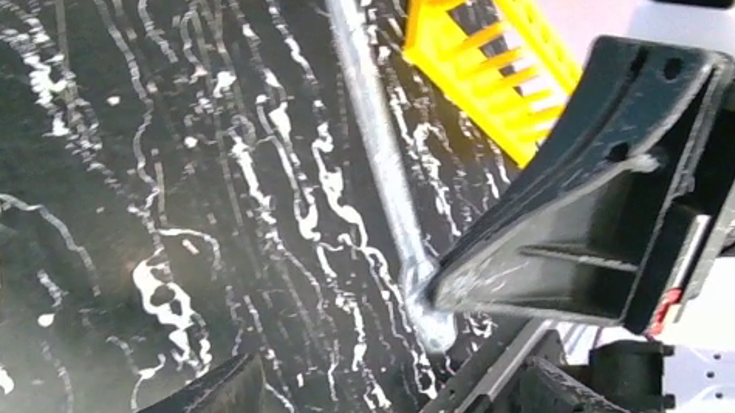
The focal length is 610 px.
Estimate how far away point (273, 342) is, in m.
0.390
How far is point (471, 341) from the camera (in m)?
0.578
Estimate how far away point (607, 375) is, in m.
0.558
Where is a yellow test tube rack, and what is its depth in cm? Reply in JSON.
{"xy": [471, 76], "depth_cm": 61.0}
